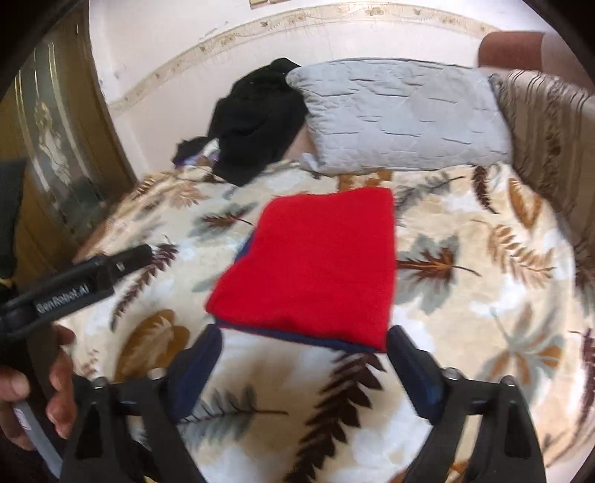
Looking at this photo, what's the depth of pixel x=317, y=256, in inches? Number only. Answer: 10.4
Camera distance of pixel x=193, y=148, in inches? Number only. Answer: 32.6
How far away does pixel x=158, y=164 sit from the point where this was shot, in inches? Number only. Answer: 42.1
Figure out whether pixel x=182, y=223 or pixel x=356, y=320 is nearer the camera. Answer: pixel x=356, y=320
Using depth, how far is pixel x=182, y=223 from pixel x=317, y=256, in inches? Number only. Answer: 14.7
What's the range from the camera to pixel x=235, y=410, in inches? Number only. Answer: 7.2
